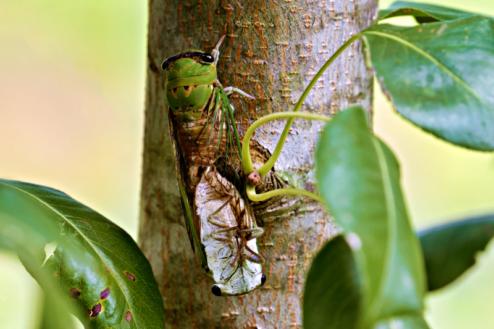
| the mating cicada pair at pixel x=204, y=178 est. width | 2 cm |
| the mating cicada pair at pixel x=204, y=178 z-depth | 17 cm |
